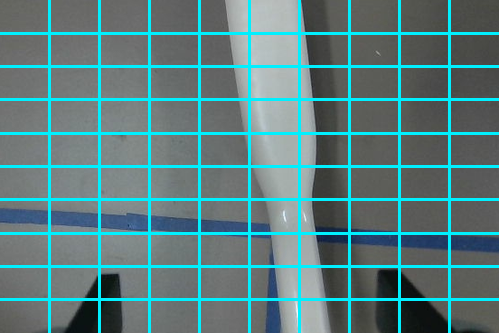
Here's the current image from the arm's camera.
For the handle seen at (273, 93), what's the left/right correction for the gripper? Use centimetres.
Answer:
Right by 1.6 cm
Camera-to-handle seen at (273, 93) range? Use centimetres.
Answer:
21.1 cm
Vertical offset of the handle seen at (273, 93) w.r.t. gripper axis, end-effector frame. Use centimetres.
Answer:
Up by 7.1 cm
